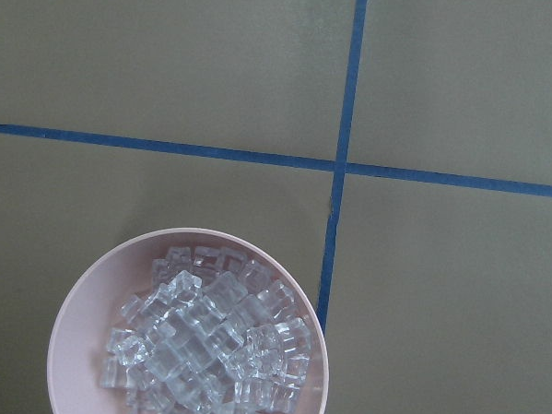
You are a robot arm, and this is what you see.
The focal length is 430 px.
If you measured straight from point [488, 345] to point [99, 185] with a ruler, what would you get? 38.8 cm
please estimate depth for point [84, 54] 41.8 cm
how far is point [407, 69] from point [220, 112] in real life 17.9 cm
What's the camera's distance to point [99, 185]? 41.0 cm
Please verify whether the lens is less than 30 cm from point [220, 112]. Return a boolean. false
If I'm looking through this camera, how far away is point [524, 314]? 38.0 cm
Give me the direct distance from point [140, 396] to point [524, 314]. 34.0 cm
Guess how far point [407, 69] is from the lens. 39.8 cm
